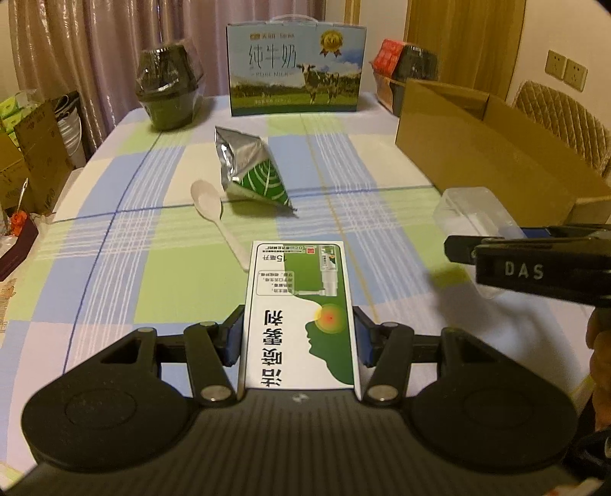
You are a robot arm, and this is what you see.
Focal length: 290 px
Judging by eye, point [437, 116] is 13.4 inches from the camera.
distance from the white plastic spoon near [218, 218] to the wrapped dark pot near [168, 88] is roughly 11.9 inches
From the viewpoint of this photo, the milk carton case near [296, 65] is 19.0 inches away.
The range offset of the wrapped dark pot near [168, 88] beyond the table near [115, 248] is 5.4 inches.
From the viewpoint of this photo, the white plastic spoon near [218, 218] is 12.8 inches away.
Point [467, 163] sits 12.0 inches from the camera.
